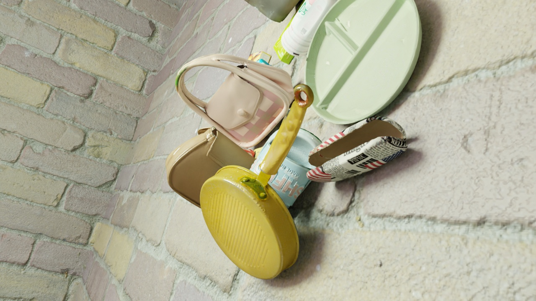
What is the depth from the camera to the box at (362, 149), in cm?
53.7
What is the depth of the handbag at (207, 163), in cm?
77.0
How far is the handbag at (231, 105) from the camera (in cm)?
81.6
